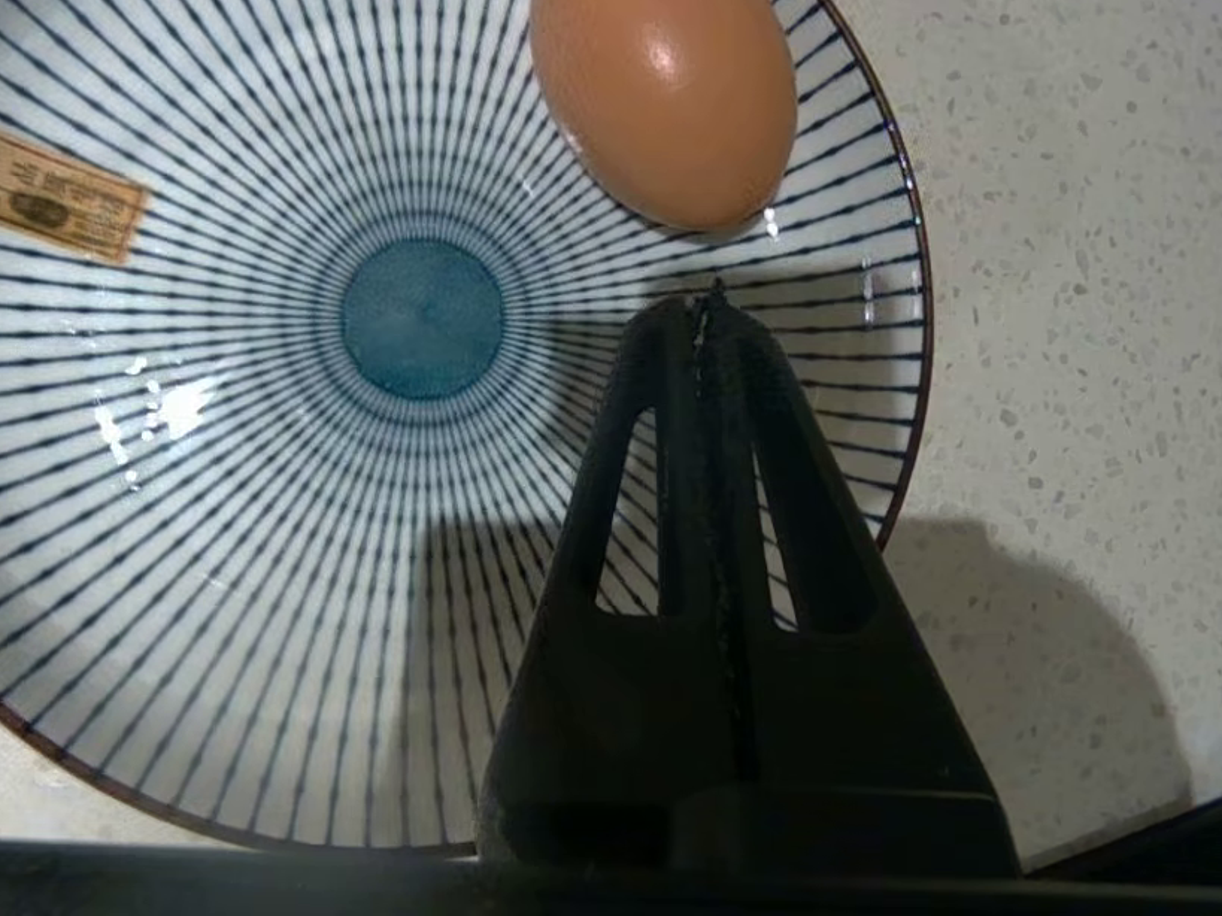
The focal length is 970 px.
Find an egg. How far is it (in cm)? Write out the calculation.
Position in the image: (666, 64)
Opposite edges: (563, 132), (770, 2)
Span in pixels = sqrt((770 - 563)**2 + (132 - 2)**2) = 244 px
Real span ~ 4.2 cm
Depth = focal length * real span / span in pixels = 970 * 4.2 / 244 = 16.7 cm
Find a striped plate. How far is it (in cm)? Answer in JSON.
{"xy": [91, 469], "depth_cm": 16.5}
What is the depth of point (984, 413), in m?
0.220
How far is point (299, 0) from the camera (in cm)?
17.3
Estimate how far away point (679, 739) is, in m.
0.074
